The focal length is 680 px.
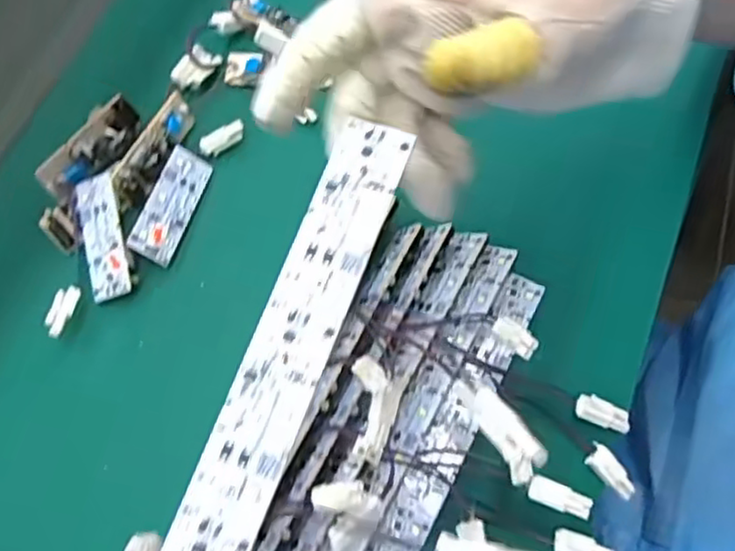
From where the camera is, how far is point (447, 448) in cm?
32.4

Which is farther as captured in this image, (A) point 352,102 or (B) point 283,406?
(A) point 352,102

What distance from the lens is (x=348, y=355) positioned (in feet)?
1.080

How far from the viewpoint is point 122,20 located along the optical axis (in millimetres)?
468

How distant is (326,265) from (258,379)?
40 millimetres

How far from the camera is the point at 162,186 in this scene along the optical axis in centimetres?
36.3

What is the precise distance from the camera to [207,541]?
0.189 m

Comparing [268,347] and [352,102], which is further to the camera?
[352,102]

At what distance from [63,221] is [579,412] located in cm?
28.6

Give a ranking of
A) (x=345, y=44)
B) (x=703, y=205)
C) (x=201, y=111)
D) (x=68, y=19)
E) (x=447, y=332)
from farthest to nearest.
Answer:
(x=703, y=205), (x=68, y=19), (x=201, y=111), (x=447, y=332), (x=345, y=44)

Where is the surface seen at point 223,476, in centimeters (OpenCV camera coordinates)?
(-4.1, 5.8, 19.4)

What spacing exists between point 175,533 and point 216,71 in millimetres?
286

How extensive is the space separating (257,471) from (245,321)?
18.4 centimetres

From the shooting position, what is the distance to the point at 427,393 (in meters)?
0.330

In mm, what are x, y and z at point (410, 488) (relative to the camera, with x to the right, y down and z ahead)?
(20, 99, 318)

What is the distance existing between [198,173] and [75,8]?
0.693 ft

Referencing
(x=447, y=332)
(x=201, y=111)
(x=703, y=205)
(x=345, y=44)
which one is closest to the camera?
(x=345, y=44)

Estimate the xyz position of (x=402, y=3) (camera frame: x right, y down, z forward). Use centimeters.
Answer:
(1.2, -9.4, 23.6)

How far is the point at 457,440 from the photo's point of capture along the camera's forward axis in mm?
325

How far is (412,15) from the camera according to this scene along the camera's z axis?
0.779 feet

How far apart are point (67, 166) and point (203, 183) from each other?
0.073 m

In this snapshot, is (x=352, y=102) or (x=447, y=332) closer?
(x=352, y=102)

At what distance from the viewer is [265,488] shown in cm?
19.1
